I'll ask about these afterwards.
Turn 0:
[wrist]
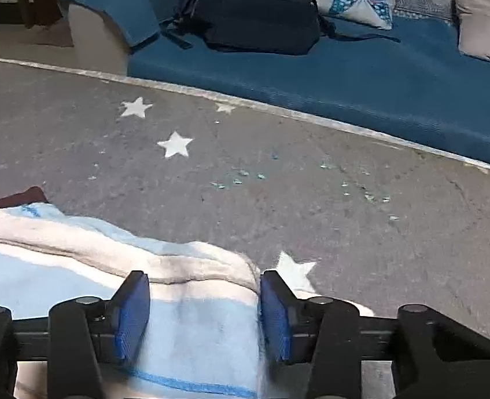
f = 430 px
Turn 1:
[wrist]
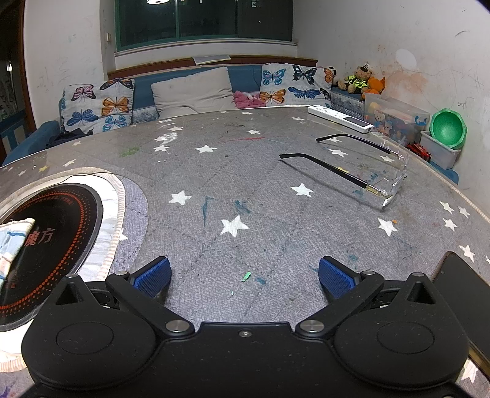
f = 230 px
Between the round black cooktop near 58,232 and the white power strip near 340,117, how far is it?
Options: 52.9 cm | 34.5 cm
52.9 cm

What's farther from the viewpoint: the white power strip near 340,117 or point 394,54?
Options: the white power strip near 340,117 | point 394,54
point 394,54

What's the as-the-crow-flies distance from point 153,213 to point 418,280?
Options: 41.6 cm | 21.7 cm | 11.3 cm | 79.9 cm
21.7 cm

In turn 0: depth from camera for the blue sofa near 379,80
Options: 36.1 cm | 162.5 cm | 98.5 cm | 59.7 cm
98.5 cm

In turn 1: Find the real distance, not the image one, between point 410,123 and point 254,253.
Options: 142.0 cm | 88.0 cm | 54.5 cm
142.0 cm

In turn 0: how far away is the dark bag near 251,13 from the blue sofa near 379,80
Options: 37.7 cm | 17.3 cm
37.7 cm

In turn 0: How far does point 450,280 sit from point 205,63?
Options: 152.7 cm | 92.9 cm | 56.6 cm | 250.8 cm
92.9 cm

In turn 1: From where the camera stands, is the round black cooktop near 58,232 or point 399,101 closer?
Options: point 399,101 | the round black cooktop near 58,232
the round black cooktop near 58,232

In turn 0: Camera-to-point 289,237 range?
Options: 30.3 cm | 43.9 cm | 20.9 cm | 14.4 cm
20.9 cm

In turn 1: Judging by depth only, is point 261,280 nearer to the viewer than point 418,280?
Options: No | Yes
No

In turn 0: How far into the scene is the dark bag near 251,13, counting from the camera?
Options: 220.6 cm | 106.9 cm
106.9 cm

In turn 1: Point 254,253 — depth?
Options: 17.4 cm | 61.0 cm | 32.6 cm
17.4 cm

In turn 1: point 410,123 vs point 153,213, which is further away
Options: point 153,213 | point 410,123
point 410,123

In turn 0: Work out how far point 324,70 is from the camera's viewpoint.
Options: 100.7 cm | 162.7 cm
100.7 cm

